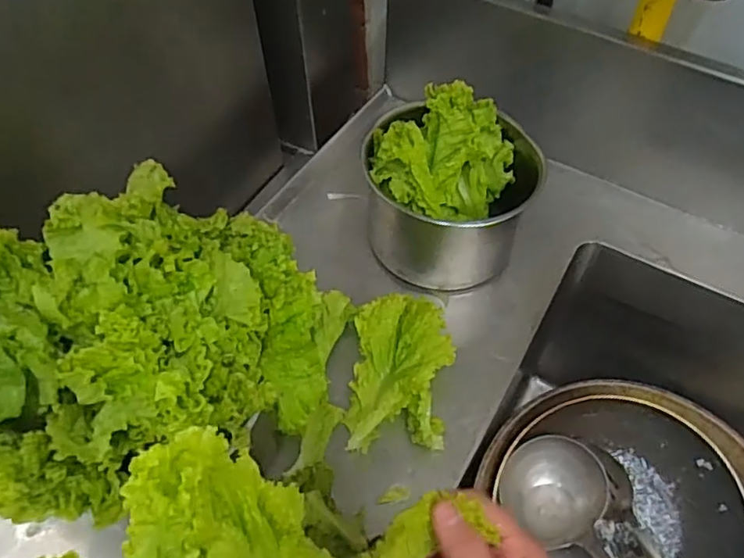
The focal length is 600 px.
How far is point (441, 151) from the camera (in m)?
0.566
